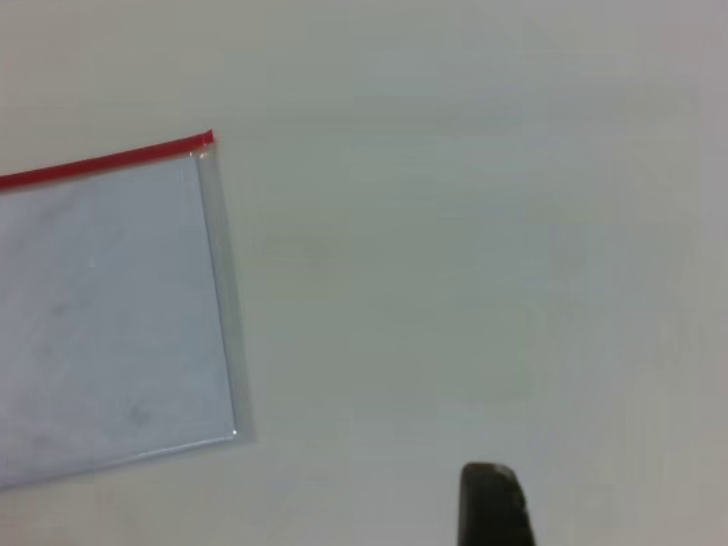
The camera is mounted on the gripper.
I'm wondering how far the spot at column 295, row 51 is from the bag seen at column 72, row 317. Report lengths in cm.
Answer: 26.5
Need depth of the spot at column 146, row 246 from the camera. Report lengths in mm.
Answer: 584
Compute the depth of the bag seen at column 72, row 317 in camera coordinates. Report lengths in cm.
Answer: 56.5
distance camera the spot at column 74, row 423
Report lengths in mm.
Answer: 533
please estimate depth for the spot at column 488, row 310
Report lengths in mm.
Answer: 546
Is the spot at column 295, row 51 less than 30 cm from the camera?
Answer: No
